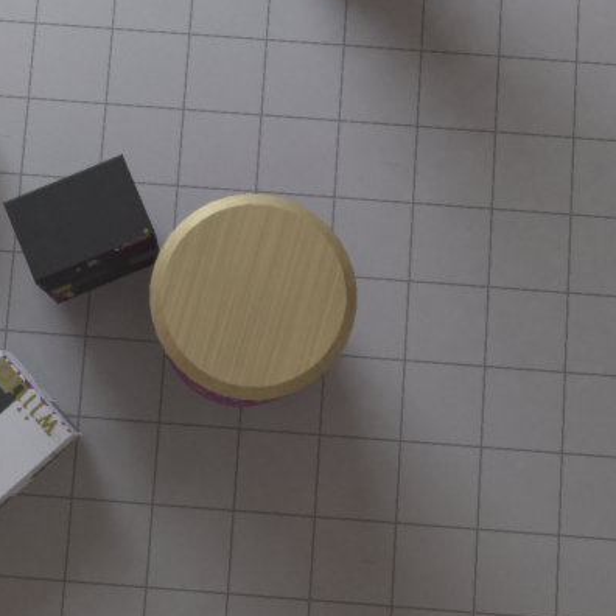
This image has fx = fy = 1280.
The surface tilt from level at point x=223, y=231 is 0 degrees.
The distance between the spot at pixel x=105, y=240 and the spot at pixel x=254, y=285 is 7.3 centimetres.
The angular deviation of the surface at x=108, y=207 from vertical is 90 degrees.
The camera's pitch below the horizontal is 83 degrees.
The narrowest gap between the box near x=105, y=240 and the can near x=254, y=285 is 0.9 centimetres.
